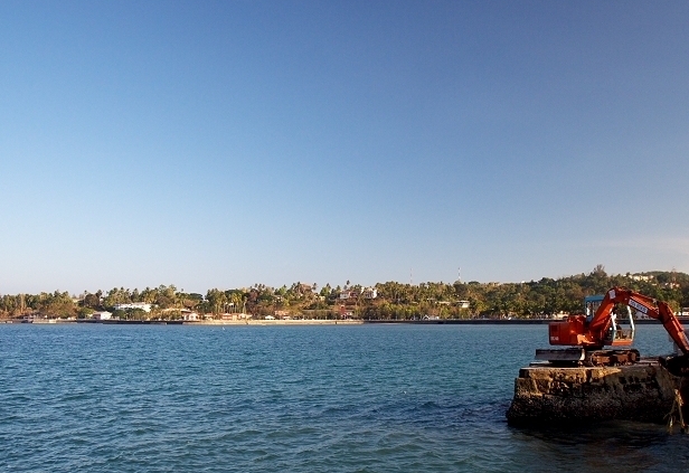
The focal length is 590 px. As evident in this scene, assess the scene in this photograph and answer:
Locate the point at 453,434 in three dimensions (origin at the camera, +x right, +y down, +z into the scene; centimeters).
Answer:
(427, 777, 2316)

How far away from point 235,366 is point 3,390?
72.9 ft

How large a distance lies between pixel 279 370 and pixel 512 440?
30835 mm

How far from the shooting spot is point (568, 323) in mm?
27699

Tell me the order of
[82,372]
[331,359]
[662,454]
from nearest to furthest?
[662,454]
[82,372]
[331,359]

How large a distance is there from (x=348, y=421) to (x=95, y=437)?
34.2ft

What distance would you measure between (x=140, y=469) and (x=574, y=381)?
17456 millimetres

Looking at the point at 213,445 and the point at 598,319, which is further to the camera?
the point at 598,319

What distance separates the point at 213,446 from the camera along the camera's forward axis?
21114 mm

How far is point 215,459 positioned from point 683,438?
17.2 meters

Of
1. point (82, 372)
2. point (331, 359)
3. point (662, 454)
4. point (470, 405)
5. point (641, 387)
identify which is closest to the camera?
point (662, 454)

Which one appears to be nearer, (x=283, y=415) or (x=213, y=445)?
(x=213, y=445)

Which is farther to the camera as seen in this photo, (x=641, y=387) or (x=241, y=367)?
(x=241, y=367)

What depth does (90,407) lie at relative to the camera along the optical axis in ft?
98.7

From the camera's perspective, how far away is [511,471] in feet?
58.4

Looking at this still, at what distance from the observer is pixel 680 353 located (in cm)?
3038

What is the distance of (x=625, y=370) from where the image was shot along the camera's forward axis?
995 inches

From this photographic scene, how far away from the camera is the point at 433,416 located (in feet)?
89.0

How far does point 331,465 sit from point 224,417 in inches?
401

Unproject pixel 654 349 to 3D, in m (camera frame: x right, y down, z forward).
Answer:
(38.84, 14.18, 74.40)

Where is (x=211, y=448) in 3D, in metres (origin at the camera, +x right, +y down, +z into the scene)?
(-4.69, 7.52, 20.76)

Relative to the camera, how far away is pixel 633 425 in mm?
24384

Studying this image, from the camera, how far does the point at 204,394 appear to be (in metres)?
35.2
